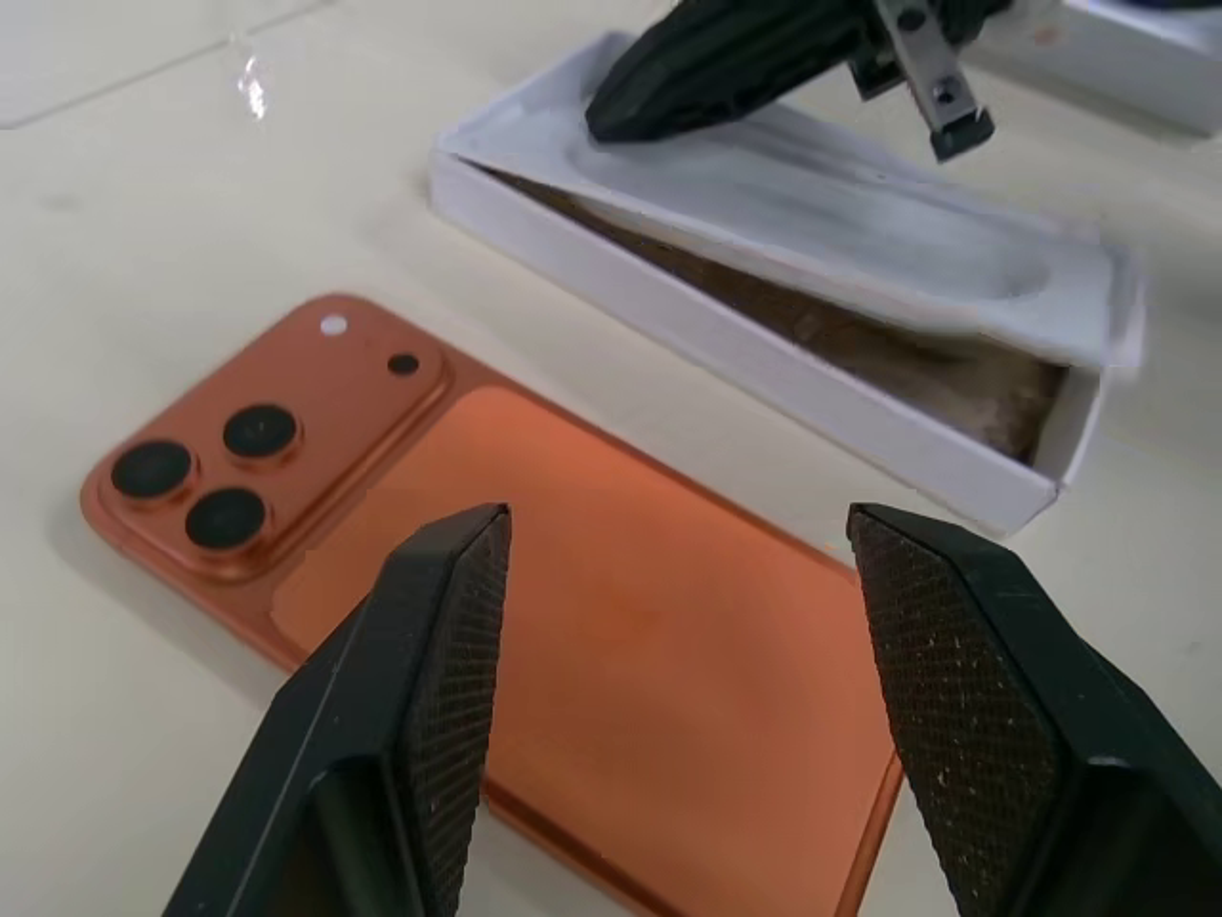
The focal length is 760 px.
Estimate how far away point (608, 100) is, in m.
0.21
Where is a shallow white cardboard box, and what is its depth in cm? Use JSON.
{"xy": [762, 352], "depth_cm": 18.7}
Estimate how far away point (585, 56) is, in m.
0.24
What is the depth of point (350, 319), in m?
0.18
